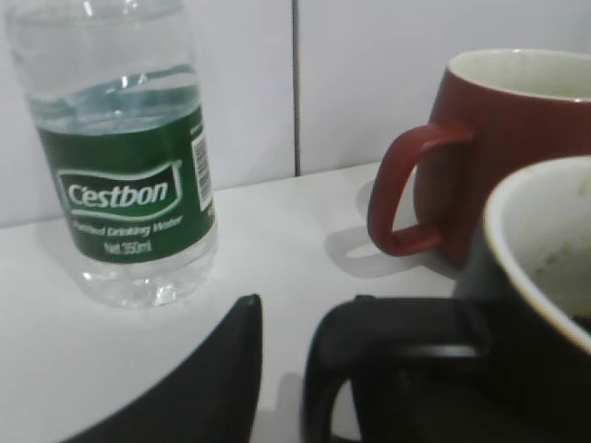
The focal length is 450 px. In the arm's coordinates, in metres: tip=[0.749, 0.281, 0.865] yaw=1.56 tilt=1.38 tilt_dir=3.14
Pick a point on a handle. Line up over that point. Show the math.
Handle: at (323, 369)
Spot straight below the gripper: (306, 435)
Gap right in the image ≈ 0.002 m
Gap up in the image ≈ -0.028 m (measured parallel to the ground, though from here the point appears above the landing spot)
Image right, in the arm's axes = (cos(yaw), sin(yaw)) = (cos(1.56), sin(1.56)) = (0.011, 1.000)
Image up, in the arm's axes = (-sin(yaw), cos(yaw)) = (-1.000, 0.011)
Move = gap right × image right + gap up × image up = 0.002 × (0.011, 1.000) + (-0.028) × (-1.000, 0.011) = (0.028, 0.002) m
New position = tip + move = (0.749, 0.281) + (0.028, 0.002) = (0.777, 0.283) m
Distance to move = √(0.028² + 0.002²) = 0.028 m
Lined up already (within 0.02 m)? 0.028 ≥ 0.02, so no
